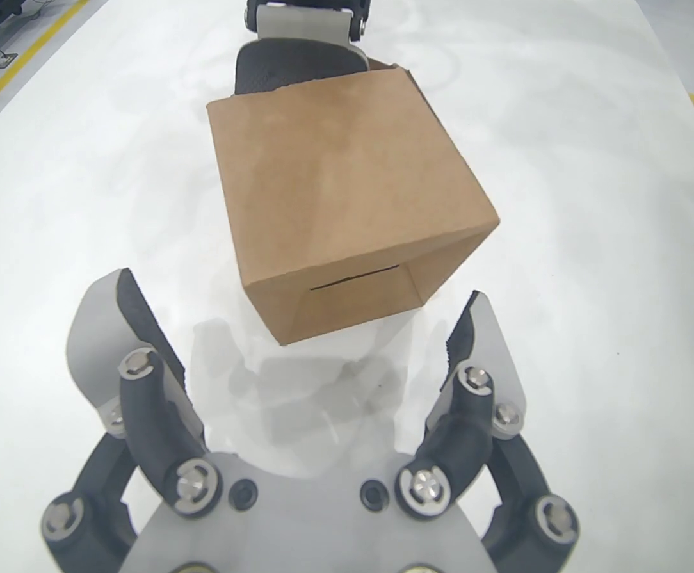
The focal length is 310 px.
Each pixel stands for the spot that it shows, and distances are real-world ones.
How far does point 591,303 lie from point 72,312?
0.29m

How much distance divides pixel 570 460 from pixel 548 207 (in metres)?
0.15

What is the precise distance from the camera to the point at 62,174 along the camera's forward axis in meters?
0.19

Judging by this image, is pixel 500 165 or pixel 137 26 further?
pixel 137 26

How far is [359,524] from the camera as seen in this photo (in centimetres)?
5.5

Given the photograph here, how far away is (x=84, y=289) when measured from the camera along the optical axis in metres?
0.16

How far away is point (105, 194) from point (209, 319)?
0.12 metres

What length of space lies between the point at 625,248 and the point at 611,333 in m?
0.06

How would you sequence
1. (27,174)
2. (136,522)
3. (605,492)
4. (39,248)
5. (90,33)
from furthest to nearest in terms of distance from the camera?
(90,33)
(27,174)
(39,248)
(605,492)
(136,522)

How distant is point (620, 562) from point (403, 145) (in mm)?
199

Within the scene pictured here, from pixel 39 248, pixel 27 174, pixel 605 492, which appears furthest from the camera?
pixel 27 174

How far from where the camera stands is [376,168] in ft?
0.34

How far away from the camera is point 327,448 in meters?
0.14

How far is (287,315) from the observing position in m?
0.12

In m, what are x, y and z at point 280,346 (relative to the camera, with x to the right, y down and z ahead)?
(-0.034, 0.031, 0.157)

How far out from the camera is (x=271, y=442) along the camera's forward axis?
140 millimetres

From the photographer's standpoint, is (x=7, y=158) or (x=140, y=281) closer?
(x=140, y=281)

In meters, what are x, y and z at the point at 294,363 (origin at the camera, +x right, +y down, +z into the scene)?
(-0.027, 0.039, 0.155)

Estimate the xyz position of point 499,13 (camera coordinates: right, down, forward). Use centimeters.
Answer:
(15.2, -27.0, 29.5)

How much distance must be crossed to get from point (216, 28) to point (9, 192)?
229mm

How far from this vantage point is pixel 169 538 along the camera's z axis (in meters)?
0.05

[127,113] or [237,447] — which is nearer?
[237,447]

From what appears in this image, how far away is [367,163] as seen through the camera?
103mm
